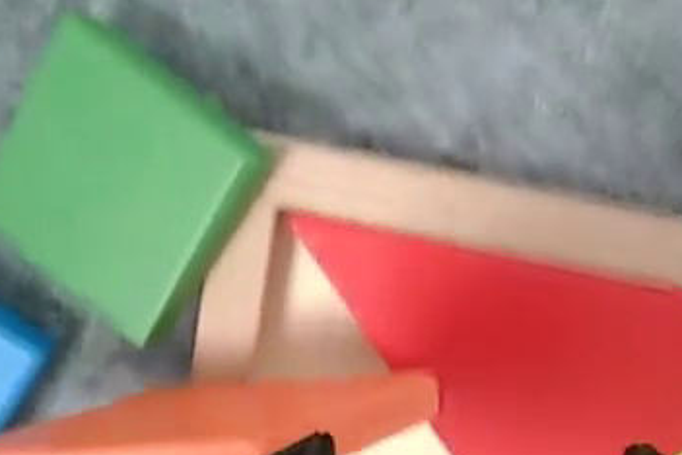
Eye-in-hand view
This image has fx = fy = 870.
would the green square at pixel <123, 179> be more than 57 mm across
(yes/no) No
